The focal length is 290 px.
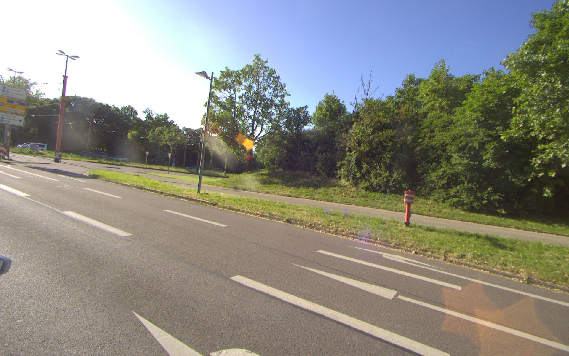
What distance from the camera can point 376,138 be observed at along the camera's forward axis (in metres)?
21.5

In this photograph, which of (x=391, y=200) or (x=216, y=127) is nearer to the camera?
(x=391, y=200)

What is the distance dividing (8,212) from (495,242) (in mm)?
12986

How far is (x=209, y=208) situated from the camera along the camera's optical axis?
1241 cm

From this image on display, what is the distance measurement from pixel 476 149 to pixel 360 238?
35.3 ft

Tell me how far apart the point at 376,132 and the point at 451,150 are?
454cm

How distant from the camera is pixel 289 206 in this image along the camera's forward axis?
13605 mm

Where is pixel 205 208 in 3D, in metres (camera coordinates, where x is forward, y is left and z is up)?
(12.43, 3.41, -0.91)

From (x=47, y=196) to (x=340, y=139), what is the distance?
1859 centimetres

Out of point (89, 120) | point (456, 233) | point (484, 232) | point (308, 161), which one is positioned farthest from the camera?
point (89, 120)

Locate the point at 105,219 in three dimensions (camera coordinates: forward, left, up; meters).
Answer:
(7.55, 4.65, -0.82)

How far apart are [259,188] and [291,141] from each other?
668 cm

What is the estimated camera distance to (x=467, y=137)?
16343 millimetres

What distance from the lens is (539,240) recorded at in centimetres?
1001

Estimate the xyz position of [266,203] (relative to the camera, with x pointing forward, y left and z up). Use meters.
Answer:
(14.01, 0.93, -0.78)

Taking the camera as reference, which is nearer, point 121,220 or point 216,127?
point 121,220

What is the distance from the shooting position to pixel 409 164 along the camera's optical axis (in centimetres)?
1906

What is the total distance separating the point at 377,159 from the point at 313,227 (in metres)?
11.1

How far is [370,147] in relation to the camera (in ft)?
65.2

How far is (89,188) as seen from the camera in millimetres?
13999

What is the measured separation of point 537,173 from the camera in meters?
13.8

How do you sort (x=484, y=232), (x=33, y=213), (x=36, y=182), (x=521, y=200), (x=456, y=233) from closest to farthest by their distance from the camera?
(x=33, y=213), (x=456, y=233), (x=484, y=232), (x=36, y=182), (x=521, y=200)
